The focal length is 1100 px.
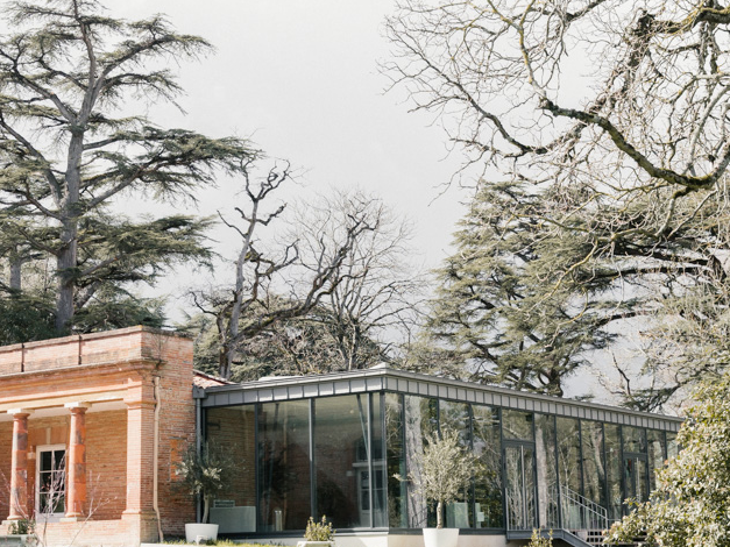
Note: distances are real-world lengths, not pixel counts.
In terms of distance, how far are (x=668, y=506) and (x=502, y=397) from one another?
1571 cm

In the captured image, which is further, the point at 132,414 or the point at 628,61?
the point at 132,414

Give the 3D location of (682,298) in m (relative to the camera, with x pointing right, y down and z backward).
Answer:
(8.16, 0.64, -28.25)

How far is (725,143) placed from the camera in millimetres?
9270

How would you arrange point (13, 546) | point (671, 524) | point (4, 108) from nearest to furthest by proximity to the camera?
point (671, 524) → point (13, 546) → point (4, 108)

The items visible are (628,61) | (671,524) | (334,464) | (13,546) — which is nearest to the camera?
(628,61)

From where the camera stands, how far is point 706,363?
25.7 meters

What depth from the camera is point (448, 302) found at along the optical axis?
3729cm

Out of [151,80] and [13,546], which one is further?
[151,80]

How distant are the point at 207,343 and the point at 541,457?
15.7 metres

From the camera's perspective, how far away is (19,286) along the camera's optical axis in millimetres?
37235

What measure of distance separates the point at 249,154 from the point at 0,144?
7722 millimetres

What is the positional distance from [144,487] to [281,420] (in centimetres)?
340

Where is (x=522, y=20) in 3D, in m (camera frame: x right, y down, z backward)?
(1.26, -2.03, -8.88)

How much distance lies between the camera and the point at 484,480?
84.5ft

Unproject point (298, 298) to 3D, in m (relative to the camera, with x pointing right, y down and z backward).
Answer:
(-2.47, 0.93, -41.07)

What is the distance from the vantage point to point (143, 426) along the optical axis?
24.3 meters

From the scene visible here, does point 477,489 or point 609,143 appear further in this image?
point 477,489

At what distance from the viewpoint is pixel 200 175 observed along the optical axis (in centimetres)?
3509

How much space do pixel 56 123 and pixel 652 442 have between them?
21.2 metres

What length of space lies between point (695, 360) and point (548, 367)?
8.73 m

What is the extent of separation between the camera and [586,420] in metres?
29.8

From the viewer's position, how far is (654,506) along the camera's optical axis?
446 inches
